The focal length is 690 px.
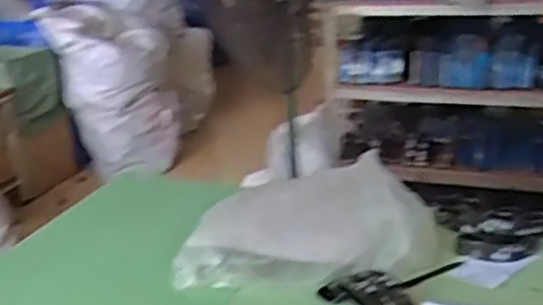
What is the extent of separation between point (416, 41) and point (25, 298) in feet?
5.297

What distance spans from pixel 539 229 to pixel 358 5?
1.086 metres

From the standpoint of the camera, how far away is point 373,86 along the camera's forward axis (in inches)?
91.04

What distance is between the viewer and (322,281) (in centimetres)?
117.2

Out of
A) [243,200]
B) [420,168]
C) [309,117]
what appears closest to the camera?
[243,200]

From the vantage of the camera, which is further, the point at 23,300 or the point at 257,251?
the point at 23,300

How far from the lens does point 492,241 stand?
1.250 metres

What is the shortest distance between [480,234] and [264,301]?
43.1 cm

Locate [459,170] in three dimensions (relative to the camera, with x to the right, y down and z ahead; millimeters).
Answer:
(645, 62, 2389)

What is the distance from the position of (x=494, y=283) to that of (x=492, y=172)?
4.002 feet

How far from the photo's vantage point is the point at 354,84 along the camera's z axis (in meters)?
2.311

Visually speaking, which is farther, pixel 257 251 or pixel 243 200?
pixel 243 200

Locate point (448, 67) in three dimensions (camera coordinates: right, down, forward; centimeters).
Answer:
(56.6, -27.1, 222.0)

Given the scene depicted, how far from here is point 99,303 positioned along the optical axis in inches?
57.60

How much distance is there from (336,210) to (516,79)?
46.34 inches

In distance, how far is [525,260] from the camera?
121.7cm

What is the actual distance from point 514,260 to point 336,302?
33.8 centimetres

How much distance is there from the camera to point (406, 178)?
8.130 feet

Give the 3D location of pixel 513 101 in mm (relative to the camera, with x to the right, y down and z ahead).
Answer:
(763, -159, 2192)

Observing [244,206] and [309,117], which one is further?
[309,117]

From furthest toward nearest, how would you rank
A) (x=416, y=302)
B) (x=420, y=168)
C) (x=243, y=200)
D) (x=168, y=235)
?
(x=420, y=168) → (x=168, y=235) → (x=243, y=200) → (x=416, y=302)

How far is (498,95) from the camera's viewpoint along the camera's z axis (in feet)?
7.205

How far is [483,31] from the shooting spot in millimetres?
2340
